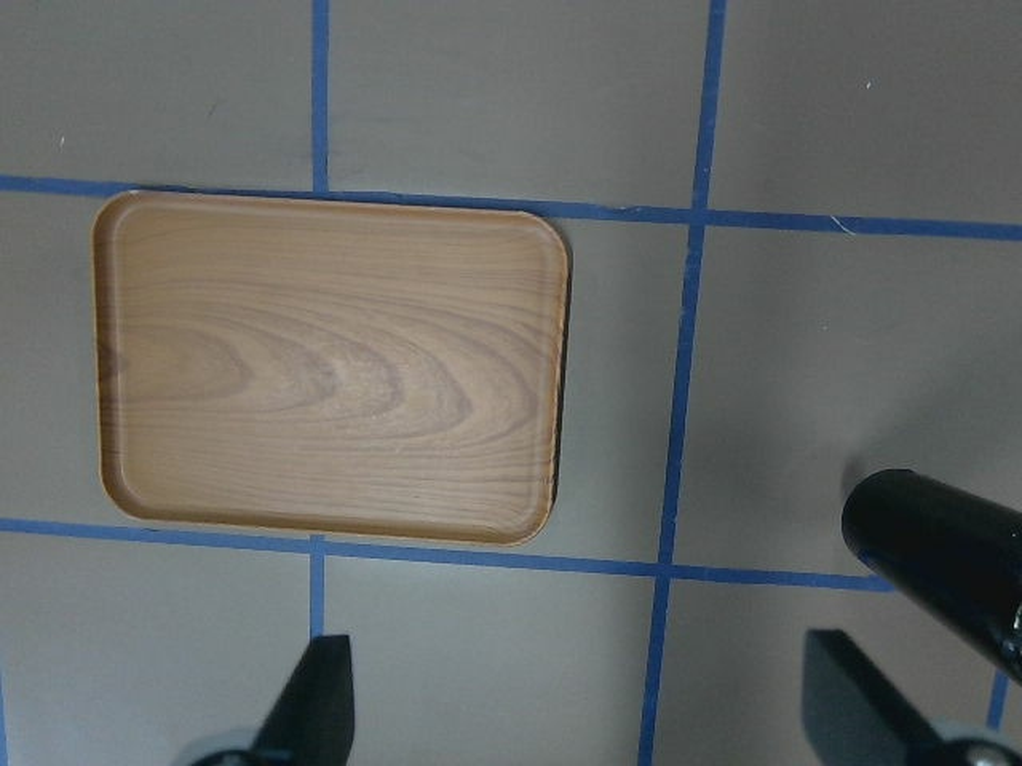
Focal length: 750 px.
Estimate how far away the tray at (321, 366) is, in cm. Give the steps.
Real size ~ 30.9 cm
Edge pixels: (98, 354), (560, 381)
Size in the image = sqrt((560 - 98)**2 + (381 - 354)**2) = 463 px
Distance from the camera = focal length * real size / size in the image = 750 * 30.9 / 463 = 50.1 cm
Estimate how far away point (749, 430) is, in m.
0.494
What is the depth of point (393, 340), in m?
0.491
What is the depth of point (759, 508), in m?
0.504
